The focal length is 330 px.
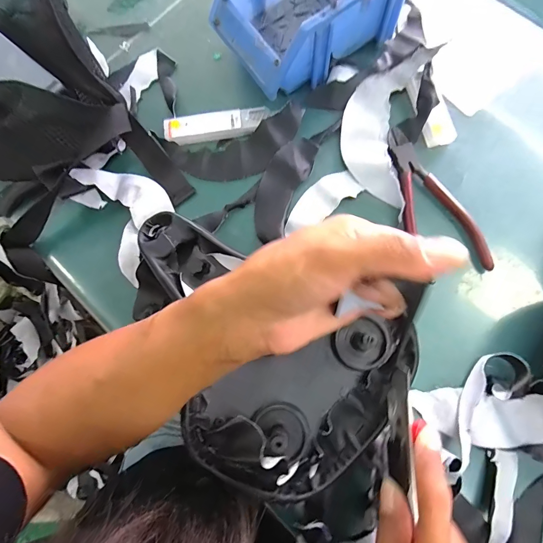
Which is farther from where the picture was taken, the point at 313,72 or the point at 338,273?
the point at 313,72

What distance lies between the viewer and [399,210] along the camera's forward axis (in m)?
0.314

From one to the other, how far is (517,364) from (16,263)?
0.461 metres

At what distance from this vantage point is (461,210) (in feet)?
1.012

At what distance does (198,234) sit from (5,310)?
0.672m

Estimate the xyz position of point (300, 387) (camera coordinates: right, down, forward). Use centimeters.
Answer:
(2.3, 9.0, 26.0)

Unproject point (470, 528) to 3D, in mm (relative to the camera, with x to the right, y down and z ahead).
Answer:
(154, 198, 259)

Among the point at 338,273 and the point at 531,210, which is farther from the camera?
the point at 531,210

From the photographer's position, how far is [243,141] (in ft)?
1.117

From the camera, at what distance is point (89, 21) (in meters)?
0.394

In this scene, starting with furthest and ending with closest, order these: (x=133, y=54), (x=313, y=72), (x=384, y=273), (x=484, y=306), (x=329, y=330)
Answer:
(x=133, y=54) > (x=313, y=72) > (x=484, y=306) > (x=329, y=330) > (x=384, y=273)

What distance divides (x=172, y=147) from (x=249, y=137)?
0.079m

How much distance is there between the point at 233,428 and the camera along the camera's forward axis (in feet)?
0.771

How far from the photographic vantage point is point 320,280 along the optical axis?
155mm

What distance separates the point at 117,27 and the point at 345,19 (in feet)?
0.878

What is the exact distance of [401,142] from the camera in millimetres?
329

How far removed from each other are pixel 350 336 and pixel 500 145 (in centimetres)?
25.7

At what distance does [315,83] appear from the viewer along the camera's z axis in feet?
1.144

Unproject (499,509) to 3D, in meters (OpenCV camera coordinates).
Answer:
(0.176, 0.184, 0.259)

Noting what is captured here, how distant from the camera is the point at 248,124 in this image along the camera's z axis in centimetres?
33.9

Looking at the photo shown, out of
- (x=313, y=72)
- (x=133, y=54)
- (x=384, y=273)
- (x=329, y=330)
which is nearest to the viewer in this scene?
(x=384, y=273)

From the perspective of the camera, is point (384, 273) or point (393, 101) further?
point (393, 101)

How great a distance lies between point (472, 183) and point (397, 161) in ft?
0.254
